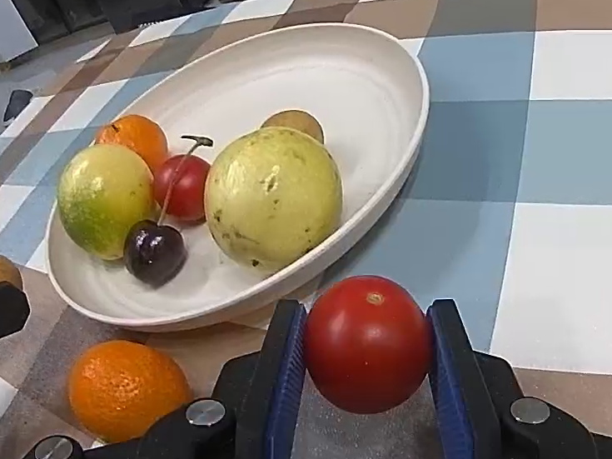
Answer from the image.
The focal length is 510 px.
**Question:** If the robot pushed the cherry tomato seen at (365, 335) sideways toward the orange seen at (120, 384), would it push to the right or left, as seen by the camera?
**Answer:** Left.

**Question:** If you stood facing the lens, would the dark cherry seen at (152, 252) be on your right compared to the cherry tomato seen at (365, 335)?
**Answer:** Yes.

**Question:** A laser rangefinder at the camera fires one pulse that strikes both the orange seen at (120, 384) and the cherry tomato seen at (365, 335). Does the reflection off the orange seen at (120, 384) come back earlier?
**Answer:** No.

